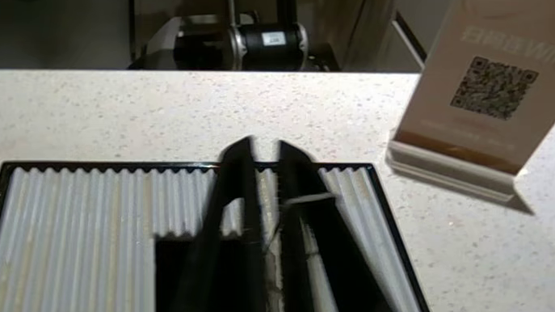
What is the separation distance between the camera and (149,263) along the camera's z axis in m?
0.169

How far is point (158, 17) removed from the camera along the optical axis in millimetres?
1700

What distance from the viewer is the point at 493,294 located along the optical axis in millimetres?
359

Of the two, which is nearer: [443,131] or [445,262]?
[445,262]

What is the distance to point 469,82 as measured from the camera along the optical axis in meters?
0.390

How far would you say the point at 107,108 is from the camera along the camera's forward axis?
0.418 metres

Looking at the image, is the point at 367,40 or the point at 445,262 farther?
the point at 367,40

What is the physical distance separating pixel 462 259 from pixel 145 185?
0.270 metres

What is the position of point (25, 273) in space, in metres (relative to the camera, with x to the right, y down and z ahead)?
(-0.074, 0.034, 0.145)

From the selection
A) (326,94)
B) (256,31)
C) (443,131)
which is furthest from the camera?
(256,31)

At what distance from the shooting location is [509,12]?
13.87 inches

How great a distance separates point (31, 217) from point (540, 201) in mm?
394

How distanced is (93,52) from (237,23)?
2.360 ft

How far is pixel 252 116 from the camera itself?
44.4 centimetres

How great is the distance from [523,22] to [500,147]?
103 millimetres

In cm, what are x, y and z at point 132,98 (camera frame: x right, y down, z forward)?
(-12.2, -4.8, 43.3)

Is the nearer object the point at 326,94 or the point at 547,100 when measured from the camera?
the point at 547,100

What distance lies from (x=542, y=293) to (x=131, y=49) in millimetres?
1597

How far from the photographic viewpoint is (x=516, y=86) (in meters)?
0.384

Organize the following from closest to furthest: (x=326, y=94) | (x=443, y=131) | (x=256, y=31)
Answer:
(x=443, y=131), (x=326, y=94), (x=256, y=31)

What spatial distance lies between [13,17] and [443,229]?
156.6cm

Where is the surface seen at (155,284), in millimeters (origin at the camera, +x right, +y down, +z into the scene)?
(-41, 43, 171)

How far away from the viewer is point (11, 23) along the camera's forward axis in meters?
1.566
